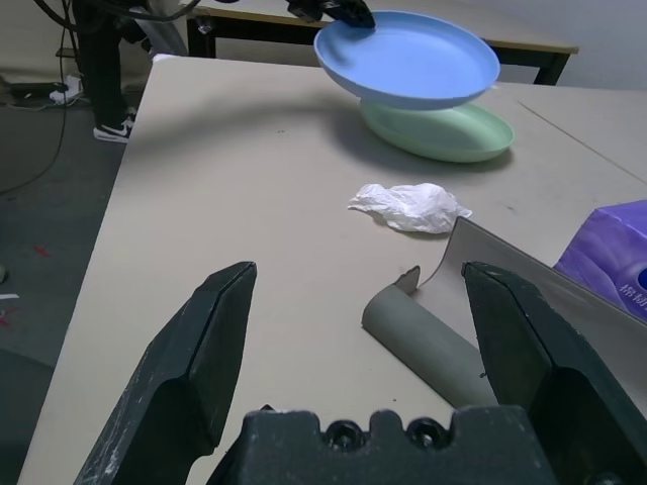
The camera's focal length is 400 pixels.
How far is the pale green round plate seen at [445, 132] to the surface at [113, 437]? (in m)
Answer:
0.507 meters
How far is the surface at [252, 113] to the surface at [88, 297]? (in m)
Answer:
0.307 meters
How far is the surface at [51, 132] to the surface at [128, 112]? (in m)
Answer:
0.377 meters
